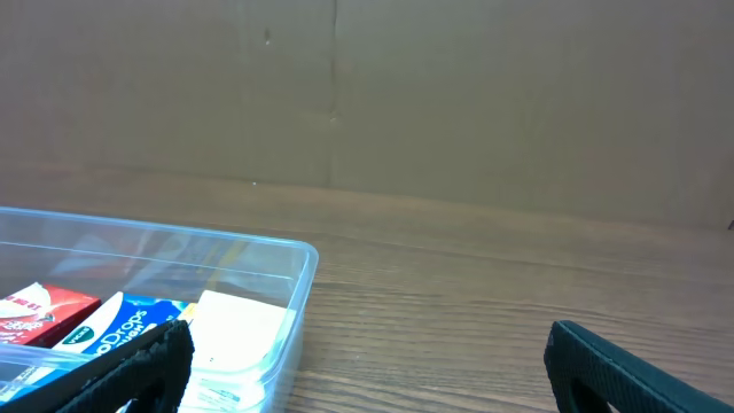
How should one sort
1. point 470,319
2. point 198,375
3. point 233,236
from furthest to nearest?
point 470,319
point 233,236
point 198,375

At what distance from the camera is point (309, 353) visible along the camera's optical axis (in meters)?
0.32

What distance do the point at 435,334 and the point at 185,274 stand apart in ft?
0.76

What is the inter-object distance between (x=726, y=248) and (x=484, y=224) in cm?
35.0

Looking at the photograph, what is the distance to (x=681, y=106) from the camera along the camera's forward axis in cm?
52.5

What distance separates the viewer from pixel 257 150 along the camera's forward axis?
0.62 metres

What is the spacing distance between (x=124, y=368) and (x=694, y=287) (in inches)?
23.02

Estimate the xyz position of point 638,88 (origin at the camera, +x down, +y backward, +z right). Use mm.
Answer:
(-164, -522, 389)

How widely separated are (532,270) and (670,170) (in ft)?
1.03

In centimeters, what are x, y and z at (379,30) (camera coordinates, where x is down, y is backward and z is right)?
(-24.6, -52.4, 2.2)

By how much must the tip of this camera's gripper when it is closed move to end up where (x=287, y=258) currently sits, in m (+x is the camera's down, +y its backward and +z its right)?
(0.008, -0.204, -0.061)

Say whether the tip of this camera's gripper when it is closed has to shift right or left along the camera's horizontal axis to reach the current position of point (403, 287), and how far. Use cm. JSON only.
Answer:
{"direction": "right", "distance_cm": 4.4}

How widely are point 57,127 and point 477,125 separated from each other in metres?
0.71

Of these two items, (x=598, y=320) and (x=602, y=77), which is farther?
(x=602, y=77)

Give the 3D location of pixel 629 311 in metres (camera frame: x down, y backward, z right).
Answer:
(0.115, -0.398, 0.286)

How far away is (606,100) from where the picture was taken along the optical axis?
20.98 inches

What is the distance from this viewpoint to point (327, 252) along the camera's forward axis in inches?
18.22

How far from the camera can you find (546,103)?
1.782ft

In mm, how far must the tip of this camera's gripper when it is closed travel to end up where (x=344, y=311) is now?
286

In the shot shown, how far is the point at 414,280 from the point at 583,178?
0.36 m

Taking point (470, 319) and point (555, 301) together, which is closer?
point (470, 319)

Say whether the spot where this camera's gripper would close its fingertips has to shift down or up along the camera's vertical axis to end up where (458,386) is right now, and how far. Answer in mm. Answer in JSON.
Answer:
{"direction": "down", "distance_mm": 112}

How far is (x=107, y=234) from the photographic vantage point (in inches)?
12.16

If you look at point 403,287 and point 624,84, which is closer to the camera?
point 403,287

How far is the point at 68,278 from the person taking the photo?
334 millimetres

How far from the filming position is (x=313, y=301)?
1.248ft

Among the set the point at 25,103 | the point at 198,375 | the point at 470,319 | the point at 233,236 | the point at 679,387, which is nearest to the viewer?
the point at 679,387
